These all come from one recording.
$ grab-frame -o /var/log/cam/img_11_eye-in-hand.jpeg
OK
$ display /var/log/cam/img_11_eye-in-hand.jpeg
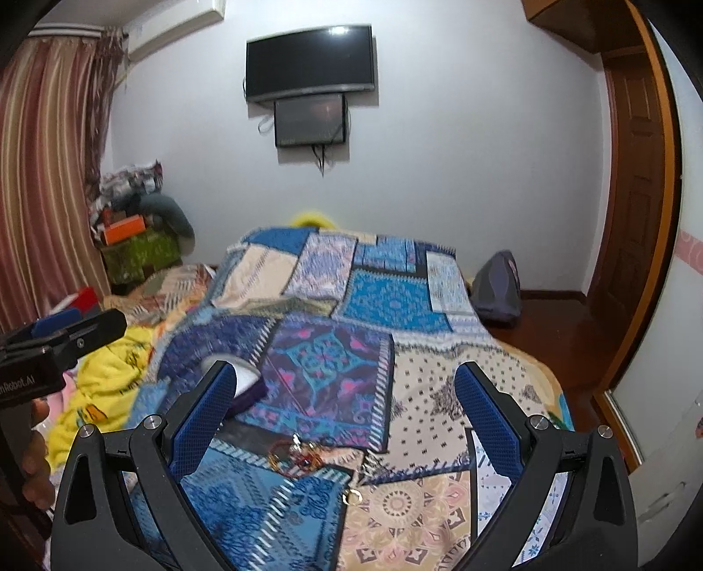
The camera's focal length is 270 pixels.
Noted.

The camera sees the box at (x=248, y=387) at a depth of 32 centimeters.
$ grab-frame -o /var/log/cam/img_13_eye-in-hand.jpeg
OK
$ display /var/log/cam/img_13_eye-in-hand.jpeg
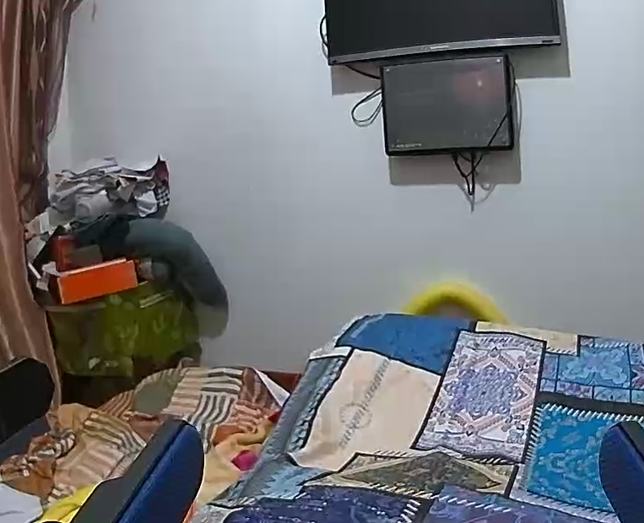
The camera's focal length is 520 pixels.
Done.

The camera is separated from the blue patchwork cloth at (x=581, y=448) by 67 centimeters.
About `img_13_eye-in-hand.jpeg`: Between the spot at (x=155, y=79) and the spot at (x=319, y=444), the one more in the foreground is the spot at (x=319, y=444).
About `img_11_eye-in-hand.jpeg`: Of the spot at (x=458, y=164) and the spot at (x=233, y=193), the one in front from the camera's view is the spot at (x=458, y=164).
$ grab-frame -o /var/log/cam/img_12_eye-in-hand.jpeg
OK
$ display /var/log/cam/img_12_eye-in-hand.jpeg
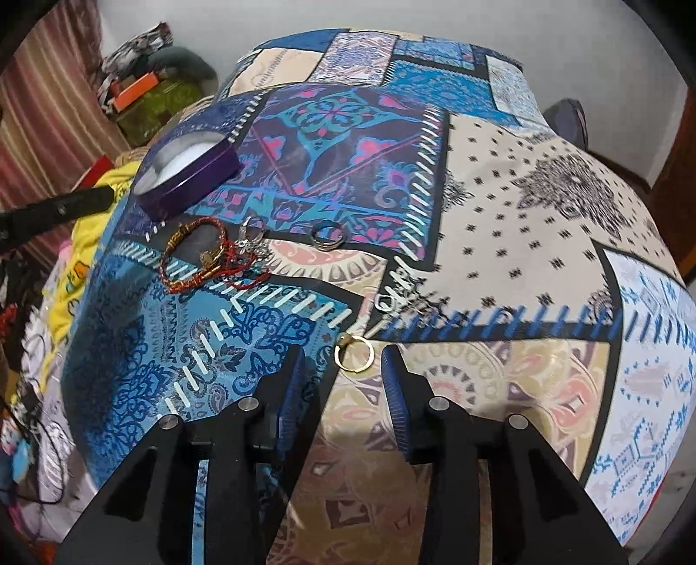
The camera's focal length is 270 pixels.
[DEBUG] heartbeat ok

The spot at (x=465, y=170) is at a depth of 18 centimeters.
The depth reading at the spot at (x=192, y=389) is 11 centimeters.
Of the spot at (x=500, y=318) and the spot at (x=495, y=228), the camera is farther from the spot at (x=495, y=228).
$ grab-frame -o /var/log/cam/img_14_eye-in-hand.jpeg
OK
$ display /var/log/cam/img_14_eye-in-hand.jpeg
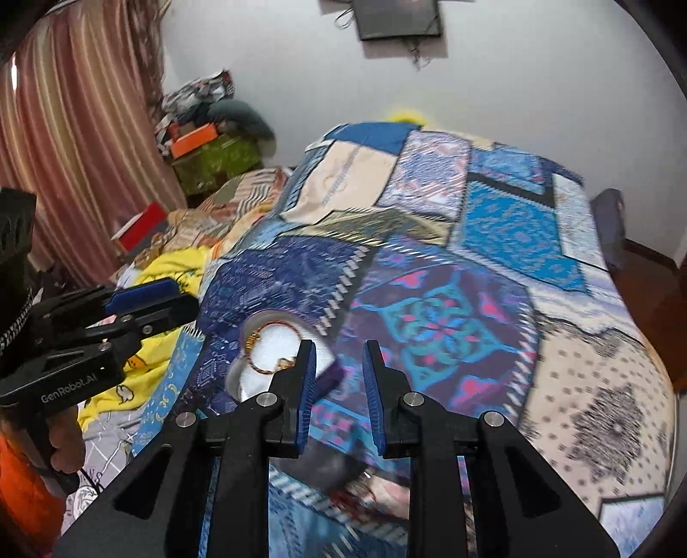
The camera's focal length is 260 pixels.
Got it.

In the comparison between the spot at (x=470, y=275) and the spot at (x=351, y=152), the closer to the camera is the spot at (x=470, y=275).
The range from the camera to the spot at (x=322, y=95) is 121 centimeters.
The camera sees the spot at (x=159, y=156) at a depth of 135 centimeters.
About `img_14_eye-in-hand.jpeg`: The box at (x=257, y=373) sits 22 centimeters from the camera.
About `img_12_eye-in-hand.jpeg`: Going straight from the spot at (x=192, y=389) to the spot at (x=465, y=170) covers 23 centimeters.
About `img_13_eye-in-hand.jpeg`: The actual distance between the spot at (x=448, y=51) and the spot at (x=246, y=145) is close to 80 centimeters.
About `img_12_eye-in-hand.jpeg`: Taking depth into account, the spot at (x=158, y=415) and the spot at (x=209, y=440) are 7 centimeters apart.
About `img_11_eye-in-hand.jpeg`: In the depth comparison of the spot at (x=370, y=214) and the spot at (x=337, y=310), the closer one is the spot at (x=337, y=310).
